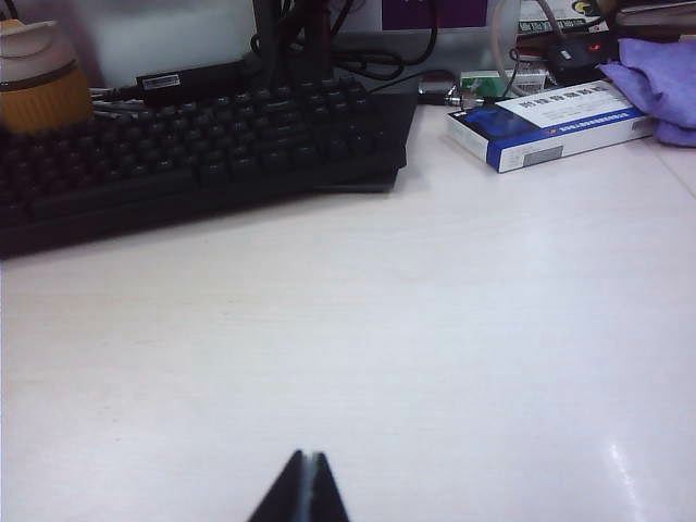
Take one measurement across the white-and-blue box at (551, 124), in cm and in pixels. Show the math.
Actual size ≈ 16.4 cm
Edges: (463, 145), (634, 105)
Size in the image = √((634 − 463)² + (145 − 105)²) = 176 px
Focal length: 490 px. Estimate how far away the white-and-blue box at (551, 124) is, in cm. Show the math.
Distance from the camera = focal length × actual size / size in the image = 490 × 16.4 / 176 = 45.7 cm
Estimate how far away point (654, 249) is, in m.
0.327
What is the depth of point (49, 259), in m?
0.358
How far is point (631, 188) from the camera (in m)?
0.389
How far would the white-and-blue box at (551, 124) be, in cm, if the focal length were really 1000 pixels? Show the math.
Distance from the camera = focal length × actual size / size in the image = 1000 × 16.4 / 176 = 93.2 cm
